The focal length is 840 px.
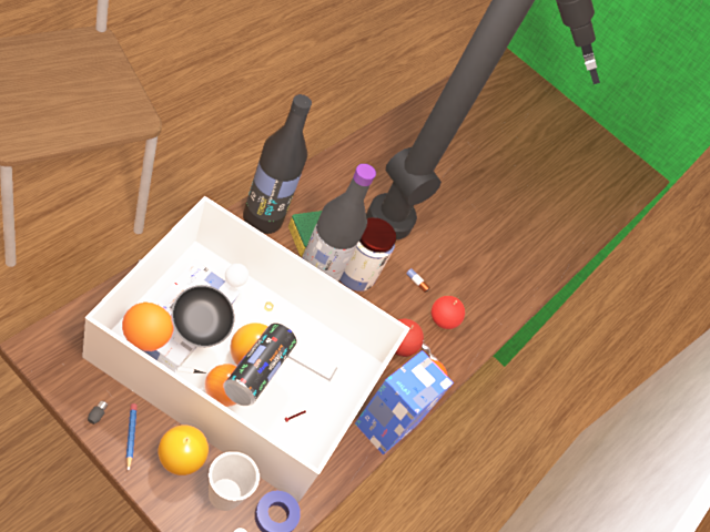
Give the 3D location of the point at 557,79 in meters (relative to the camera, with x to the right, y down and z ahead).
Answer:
(0.485, -0.448, 2.028)

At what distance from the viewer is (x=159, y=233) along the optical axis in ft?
8.42

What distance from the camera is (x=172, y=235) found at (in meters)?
1.33

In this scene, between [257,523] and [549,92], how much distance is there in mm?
1284

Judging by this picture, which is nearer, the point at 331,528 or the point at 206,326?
the point at 206,326

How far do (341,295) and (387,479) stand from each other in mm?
1102

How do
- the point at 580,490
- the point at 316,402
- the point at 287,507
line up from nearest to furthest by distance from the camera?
the point at 287,507, the point at 316,402, the point at 580,490

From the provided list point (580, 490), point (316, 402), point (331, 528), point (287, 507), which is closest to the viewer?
point (287, 507)

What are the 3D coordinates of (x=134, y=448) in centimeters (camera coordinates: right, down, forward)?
(-32.5, 26.9, 123.1)

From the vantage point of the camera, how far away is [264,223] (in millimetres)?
1502

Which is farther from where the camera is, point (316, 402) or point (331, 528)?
point (331, 528)

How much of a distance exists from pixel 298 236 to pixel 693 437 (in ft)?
2.40

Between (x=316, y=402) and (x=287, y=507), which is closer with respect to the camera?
(x=287, y=507)

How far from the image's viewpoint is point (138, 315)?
4.017 ft

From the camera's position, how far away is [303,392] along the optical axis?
4.471 feet

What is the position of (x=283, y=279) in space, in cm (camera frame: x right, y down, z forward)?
(-12.1, 2.4, 142.1)

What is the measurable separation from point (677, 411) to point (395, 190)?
67.6 cm

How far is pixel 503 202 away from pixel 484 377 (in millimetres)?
989

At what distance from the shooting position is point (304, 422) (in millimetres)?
1333

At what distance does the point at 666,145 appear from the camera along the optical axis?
1926 mm

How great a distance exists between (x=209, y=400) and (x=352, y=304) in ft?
1.01

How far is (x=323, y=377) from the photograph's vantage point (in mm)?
1386

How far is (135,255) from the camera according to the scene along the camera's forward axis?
2496mm
